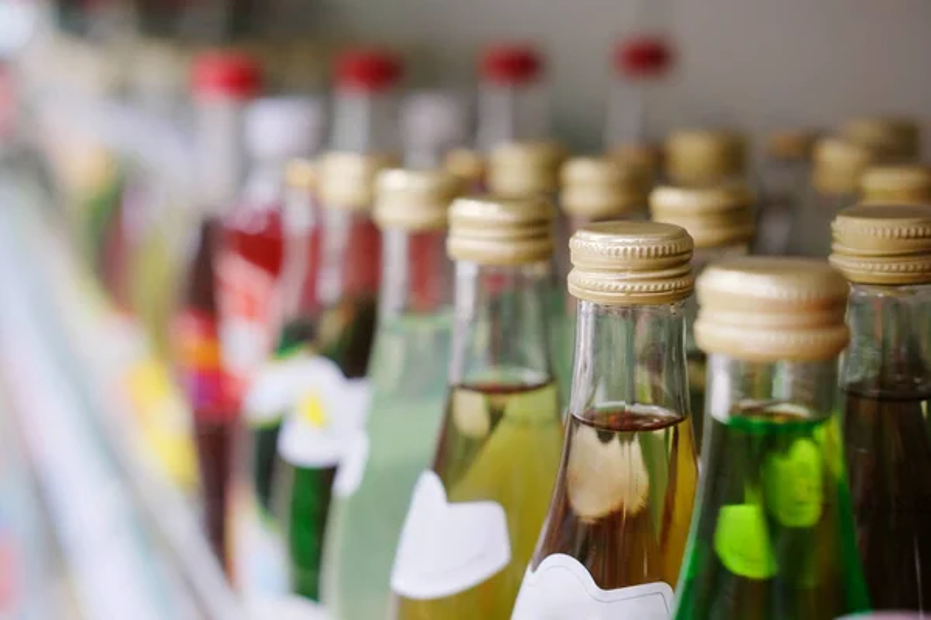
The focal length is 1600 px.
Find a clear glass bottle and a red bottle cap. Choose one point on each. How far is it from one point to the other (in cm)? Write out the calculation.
Clear glass bottle: at (199, 279), depth ≈ 68.9 cm
Red bottle cap: at (225, 75), depth ≈ 63.2 cm
Difference across the image ≈ 8.2 cm
Depth difference = 68.9 − 63.2 = 5.7 cm
Distance = √(difference across the image² + depth difference²) = √(8.2² + 5.7²) = 10.0 cm
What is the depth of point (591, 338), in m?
0.34
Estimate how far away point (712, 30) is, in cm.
61.0
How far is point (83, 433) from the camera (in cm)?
78.0
